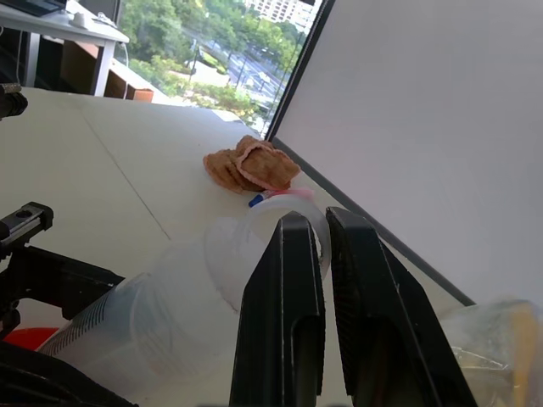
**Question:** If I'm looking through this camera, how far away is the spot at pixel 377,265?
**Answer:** approximately 6.8 centimetres

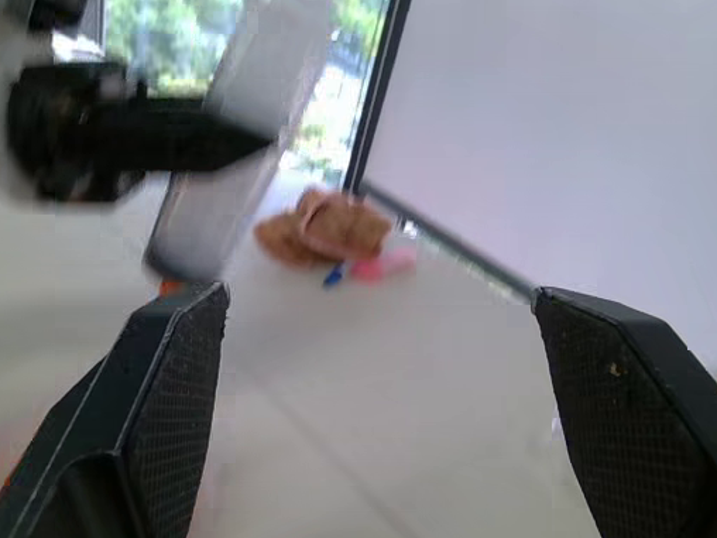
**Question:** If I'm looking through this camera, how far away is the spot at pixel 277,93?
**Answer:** approximately 22.6 centimetres

